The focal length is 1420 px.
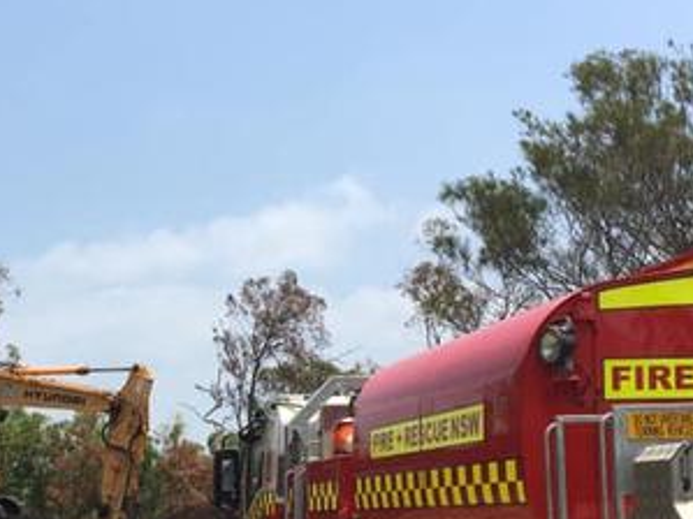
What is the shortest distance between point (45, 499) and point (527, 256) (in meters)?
15.0

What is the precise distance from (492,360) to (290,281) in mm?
29353

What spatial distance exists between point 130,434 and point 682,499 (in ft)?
58.9

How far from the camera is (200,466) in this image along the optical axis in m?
36.7

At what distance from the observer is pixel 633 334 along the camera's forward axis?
7.23 metres

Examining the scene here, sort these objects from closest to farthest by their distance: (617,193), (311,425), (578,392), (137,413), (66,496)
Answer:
(578,392)
(311,425)
(137,413)
(617,193)
(66,496)

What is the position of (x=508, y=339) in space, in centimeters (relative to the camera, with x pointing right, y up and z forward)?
(84, -42, 750)

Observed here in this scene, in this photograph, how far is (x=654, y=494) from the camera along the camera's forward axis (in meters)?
6.19

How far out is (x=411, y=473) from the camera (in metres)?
8.55

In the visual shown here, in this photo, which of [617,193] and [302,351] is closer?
[617,193]

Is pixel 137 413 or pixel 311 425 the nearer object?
pixel 311 425

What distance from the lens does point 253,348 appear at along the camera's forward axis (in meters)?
36.7

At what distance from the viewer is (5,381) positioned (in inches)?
926

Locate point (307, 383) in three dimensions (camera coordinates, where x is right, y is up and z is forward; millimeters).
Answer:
(-1000, -3141, 36001)

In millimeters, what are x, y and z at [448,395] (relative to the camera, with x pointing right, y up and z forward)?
(566, -758, 8000)

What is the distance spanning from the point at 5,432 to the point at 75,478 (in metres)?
2.59

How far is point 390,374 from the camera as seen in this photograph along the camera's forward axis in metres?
9.37

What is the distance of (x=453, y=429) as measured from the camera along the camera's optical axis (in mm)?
7855

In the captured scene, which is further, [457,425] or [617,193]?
[617,193]

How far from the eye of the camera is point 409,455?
8595 mm

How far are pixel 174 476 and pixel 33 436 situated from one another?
418 centimetres

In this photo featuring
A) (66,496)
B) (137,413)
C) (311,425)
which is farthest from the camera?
(66,496)

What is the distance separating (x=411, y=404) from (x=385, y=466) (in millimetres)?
571
